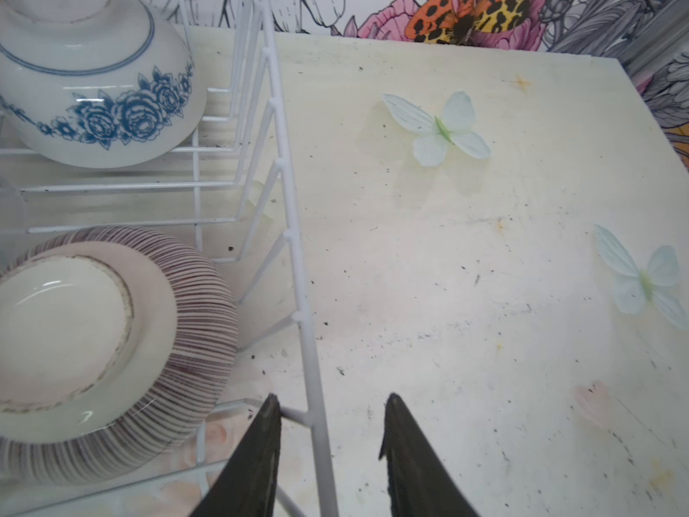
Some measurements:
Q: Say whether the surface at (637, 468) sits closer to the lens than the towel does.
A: Not visible
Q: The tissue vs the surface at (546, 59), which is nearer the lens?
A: Not in the image
